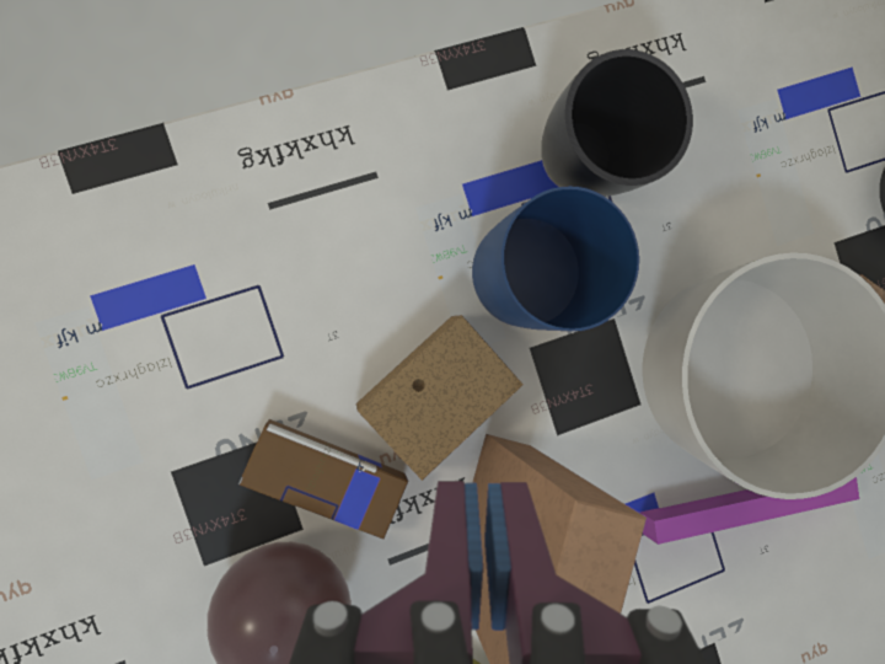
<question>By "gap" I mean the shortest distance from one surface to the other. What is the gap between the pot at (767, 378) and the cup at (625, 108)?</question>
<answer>Approx. 6.1 centimetres</answer>
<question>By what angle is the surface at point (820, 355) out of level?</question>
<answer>Approx. 82°</answer>
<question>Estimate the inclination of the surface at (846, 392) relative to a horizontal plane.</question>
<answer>Approx. 83°</answer>
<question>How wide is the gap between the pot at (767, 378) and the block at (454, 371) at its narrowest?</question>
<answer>Approx. 7.5 centimetres</answer>
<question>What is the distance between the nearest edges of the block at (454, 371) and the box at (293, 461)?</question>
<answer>Approx. 0.6 centimetres</answer>
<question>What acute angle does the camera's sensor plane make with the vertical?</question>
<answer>Approx. 81°</answer>
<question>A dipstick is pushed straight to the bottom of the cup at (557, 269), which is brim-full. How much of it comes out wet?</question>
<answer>Approx. 6.9 centimetres</answer>
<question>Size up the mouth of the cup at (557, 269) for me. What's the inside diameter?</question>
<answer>Approx. 6.2 centimetres</answer>
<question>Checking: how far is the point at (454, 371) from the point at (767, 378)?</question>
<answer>Approx. 19.6 centimetres</answer>
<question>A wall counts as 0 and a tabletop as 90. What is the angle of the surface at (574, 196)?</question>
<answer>Approx. 0°</answer>
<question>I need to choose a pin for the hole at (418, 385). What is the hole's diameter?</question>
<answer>Approx. 0.6 centimetres</answer>
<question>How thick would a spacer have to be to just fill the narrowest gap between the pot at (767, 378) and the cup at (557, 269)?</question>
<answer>Approx. 4.2 centimetres</answer>
